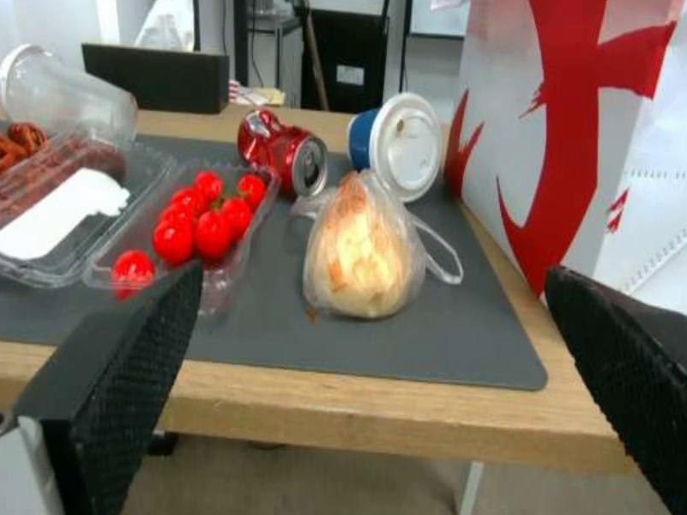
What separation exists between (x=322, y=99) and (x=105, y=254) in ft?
8.665

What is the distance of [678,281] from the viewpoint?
0.936 feet

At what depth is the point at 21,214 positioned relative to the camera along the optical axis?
0.311m

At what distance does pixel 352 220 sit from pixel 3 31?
0.879 metres

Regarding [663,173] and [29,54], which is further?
[29,54]

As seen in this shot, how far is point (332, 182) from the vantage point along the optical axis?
51.8 cm

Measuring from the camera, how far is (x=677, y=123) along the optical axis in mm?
248

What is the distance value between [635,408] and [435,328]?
213mm

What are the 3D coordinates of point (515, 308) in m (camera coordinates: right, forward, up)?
(0.135, 0.329, -0.030)

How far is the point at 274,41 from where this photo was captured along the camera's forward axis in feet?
5.910

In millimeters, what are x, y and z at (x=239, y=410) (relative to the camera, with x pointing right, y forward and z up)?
(-59, 238, -66)

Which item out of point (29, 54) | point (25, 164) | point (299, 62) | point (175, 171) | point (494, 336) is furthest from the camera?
point (299, 62)

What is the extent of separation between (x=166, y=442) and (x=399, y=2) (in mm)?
2282

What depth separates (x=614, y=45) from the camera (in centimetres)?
25.6

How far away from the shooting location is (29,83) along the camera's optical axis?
1.647 ft

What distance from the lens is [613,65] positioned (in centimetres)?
25.6

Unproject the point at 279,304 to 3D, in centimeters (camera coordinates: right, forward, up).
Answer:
(-4.7, 30.9, -2.6)

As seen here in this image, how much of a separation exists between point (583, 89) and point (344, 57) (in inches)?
102.37

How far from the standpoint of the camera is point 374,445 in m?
0.241

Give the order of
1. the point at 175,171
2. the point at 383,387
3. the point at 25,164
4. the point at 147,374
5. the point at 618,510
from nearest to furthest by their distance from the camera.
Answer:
1. the point at 147,374
2. the point at 383,387
3. the point at 25,164
4. the point at 175,171
5. the point at 618,510

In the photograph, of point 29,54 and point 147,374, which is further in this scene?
point 29,54

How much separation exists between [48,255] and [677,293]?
1.434ft

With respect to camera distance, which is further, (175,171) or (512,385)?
(175,171)
